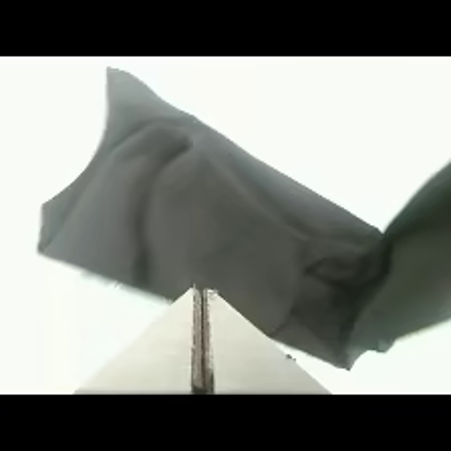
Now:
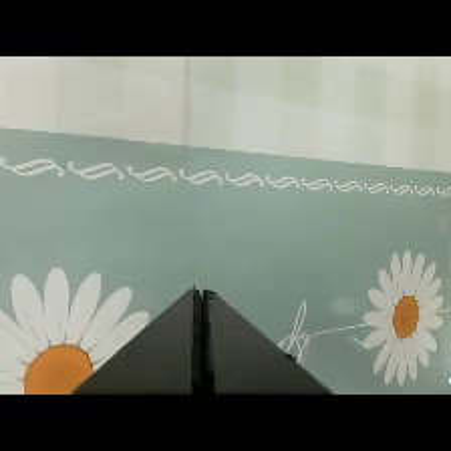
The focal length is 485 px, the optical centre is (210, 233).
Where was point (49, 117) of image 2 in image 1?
out of view
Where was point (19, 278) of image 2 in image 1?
out of view
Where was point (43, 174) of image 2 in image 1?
out of view
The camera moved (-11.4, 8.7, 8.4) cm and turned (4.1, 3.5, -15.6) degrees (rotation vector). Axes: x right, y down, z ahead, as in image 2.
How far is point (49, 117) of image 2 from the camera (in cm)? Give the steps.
In image 1: out of view, so can't triangulate
Estimated depth ≈ 25.3 cm
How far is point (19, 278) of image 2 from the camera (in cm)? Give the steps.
In image 1: out of view, so can't triangulate
Estimated depth ≈ 24.9 cm
